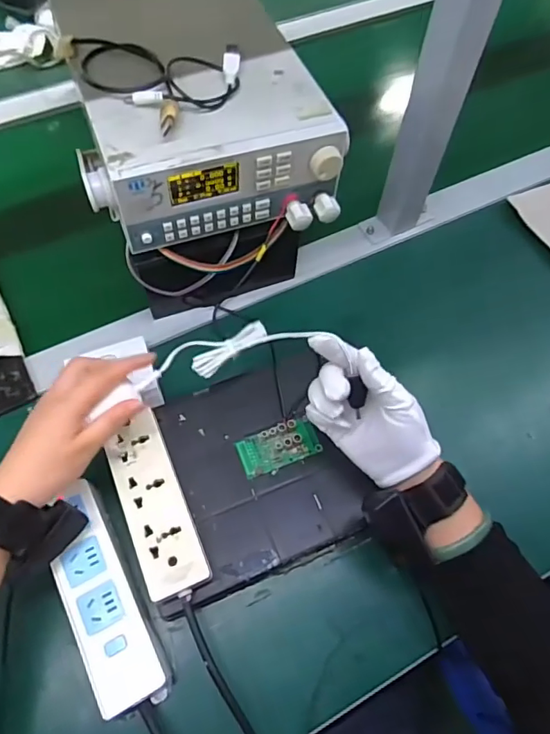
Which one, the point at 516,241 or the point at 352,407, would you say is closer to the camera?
the point at 352,407

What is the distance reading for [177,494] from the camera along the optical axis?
1.459 ft

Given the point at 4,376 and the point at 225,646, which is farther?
the point at 4,376

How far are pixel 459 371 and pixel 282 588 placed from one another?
1.094ft

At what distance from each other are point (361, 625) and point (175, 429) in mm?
248

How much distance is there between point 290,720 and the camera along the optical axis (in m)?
0.425

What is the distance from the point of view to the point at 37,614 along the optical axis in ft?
1.369

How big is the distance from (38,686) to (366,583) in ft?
0.933

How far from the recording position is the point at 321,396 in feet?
1.338

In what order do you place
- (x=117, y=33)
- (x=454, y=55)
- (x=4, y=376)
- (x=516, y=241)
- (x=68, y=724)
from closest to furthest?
(x=68, y=724) → (x=454, y=55) → (x=4, y=376) → (x=516, y=241) → (x=117, y=33)

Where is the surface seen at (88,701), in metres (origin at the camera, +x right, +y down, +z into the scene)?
(-0.152, 0.272, 0.407)

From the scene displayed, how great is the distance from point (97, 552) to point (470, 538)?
0.321 meters

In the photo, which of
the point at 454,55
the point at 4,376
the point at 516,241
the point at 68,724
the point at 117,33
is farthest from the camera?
the point at 117,33

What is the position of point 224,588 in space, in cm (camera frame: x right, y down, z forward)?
(-4.4, 19.3, 43.7)

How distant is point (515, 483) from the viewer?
566 mm

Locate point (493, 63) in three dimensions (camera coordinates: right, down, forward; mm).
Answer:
(687, -953, 1573)

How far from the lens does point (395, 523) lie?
40.8cm

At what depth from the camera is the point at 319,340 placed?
39.3 centimetres

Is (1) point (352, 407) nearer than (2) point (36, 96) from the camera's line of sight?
Yes

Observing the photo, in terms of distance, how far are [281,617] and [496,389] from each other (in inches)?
13.82

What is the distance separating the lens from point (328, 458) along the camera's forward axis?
1.628ft

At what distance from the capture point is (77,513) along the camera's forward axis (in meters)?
0.431

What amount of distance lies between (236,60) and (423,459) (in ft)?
1.308
